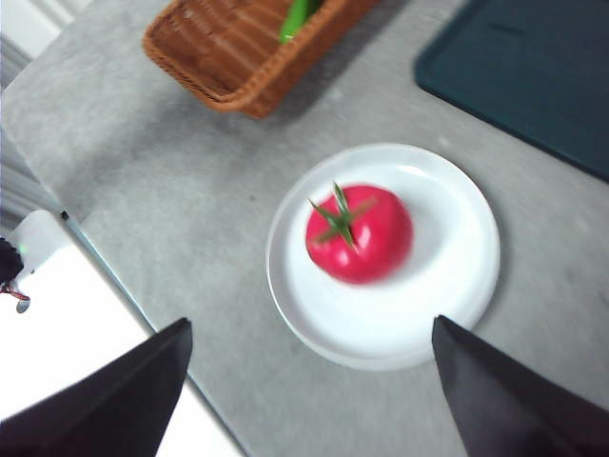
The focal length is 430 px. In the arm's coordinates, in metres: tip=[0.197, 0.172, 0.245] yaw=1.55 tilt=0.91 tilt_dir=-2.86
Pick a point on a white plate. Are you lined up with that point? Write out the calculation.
White plate: pixel (375, 326)
Where the gripper would land, going straight down: (422, 404)
Error right in the image ≈ -0.028 m
Error up in the image ≈ 0.055 m
Image right, in the arm's axes = (cos(yaw), sin(yaw)) = (cos(1.55), sin(1.55)) = (0.021, 1.000)
Image up, in the arm's axes = (-sin(yaw), cos(yaw)) = (-1.000, 0.021)
Move = error right × image right + error up × image up = -0.028 × (0.021, 1.000) + 0.055 × (-1.000, 0.021) = (-0.056, -0.027) m
New position = tip + move = (0.197, 0.172) + (-0.056, -0.027) = (0.141, 0.145) m
Distance to move = √((-0.056)² + (-0.027)²) = 0.062 m
Lined up (within 0.02 m)? 0.062 ≥ 0.02, so no
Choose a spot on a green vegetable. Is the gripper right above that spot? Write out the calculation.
Green vegetable: pixel (297, 16)
Where the gripper would land, going straight down: (422, 404)
Error right in the image ≈ -0.076 m
Error up in the image ≈ 0.362 m
Image right, in the arm's axes = (cos(yaw), sin(yaw)) = (cos(1.55), sin(1.55)) = (0.021, 1.000)
Image up, in the arm's axes = (-sin(yaw), cos(yaw)) = (-1.000, 0.021)
Move = error right × image right + error up × image up = -0.076 × (0.021, 1.000) + 0.362 × (-1.000, 0.021) = (-0.364, -0.068) m
New position = tip + move = (0.197, 0.172) + (-0.364, -0.068) = (-0.167, 0.104) m
Distance to move = √((-0.364)² + (-0.068)²) = 0.370 m
Lined up (within 0.02 m)? 0.370 ≥ 0.02, so no
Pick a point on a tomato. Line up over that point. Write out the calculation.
Tomato: pixel (360, 228)
Where the gripper would land, going straight down: (422, 404)
Error right in the image ≈ -0.020 m
Error up in the image ≈ 0.107 m
Image right, in the arm's axes = (cos(yaw), sin(yaw)) = (cos(1.55), sin(1.55)) = (0.021, 1.000)
Image up, in the arm's axes = (-sin(yaw), cos(yaw)) = (-1.000, 0.021)
Move = error right × image right + error up × image up = -0.020 × (0.021, 1.000) + 0.107 × (-1.000, 0.021) = (-0.107, -0.018) m
New position = tip + move = (0.197, 0.172) + (-0.107, -0.018) = (0.090, 0.154) m
Distance to move = √((-0.107)² + (-0.018)²) = 0.109 m
Lined up already (within 0.02 m)? 0.109 ≥ 0.02, so no
